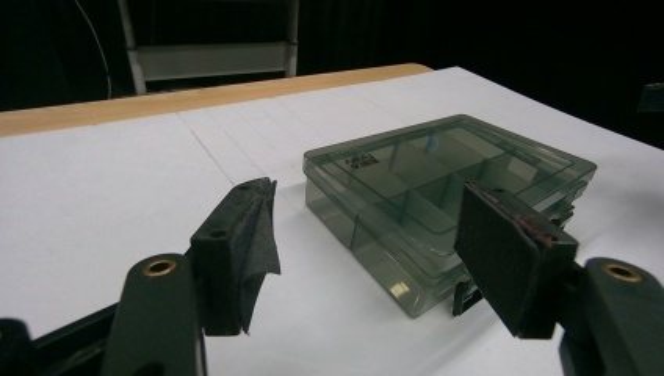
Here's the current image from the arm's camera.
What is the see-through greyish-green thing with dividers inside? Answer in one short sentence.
It is a plastic storage case with separate compartments.
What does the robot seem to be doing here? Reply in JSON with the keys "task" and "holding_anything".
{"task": "reaching towards a clear plastic compartment box, perhaps to grasp or open it", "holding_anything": false}
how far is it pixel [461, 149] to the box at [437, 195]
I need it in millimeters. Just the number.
68
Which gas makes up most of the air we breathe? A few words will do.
Nitrogen
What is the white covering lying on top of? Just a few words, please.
A wooden table
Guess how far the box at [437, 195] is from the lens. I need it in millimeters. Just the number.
268
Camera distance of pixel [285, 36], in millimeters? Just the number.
1697
